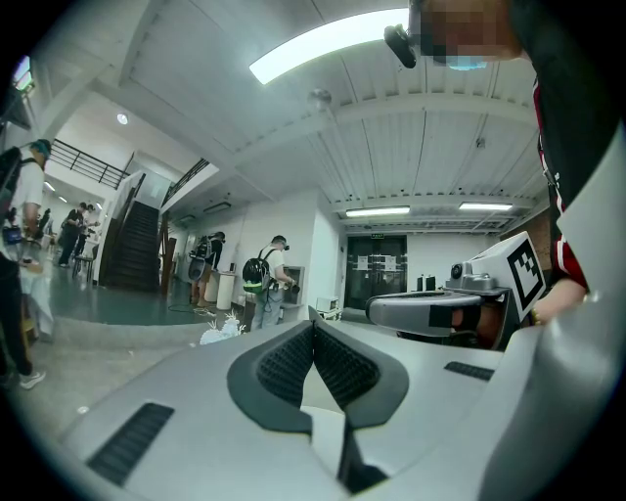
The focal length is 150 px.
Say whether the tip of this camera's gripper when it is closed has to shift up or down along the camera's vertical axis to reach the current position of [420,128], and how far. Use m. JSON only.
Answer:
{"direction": "up", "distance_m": 1.557}

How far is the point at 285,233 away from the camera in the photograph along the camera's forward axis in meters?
2.875

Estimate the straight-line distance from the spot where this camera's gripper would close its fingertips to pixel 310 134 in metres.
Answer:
2.242

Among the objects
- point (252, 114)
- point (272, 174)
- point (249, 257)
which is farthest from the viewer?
point (249, 257)

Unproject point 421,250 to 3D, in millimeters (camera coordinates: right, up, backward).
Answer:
(3367, -78, -3955)

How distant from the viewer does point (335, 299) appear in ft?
9.113

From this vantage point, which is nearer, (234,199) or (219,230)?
(234,199)

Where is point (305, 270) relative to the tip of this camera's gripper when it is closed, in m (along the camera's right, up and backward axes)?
(-0.110, -0.325, -2.395)

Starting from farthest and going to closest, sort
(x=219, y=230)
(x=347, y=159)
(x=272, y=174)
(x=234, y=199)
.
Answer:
(x=219, y=230) > (x=234, y=199) > (x=272, y=174) > (x=347, y=159)

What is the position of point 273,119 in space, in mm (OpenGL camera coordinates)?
(-479, 1615, -1481)

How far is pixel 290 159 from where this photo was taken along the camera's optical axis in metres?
2.196

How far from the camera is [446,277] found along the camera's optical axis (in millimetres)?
3456

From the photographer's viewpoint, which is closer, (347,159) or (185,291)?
(347,159)

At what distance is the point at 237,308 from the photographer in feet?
9.136

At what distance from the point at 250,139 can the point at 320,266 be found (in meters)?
2.468

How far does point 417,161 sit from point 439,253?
3274 mm

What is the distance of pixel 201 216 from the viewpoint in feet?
15.209

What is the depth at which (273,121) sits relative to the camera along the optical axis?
4.955 ft

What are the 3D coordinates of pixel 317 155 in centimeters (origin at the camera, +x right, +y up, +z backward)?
(8.8, 143.6, -205.3)

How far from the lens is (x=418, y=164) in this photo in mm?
1877

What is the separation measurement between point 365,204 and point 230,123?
2890 millimetres

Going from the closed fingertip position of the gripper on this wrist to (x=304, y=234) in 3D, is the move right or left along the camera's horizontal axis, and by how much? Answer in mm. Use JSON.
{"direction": "left", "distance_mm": 136}

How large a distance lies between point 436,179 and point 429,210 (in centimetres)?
126.9

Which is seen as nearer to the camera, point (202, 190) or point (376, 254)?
point (202, 190)

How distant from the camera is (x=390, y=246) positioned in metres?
4.483

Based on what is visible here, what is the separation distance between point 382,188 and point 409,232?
2.389 m

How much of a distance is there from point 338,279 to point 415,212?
9.222 feet
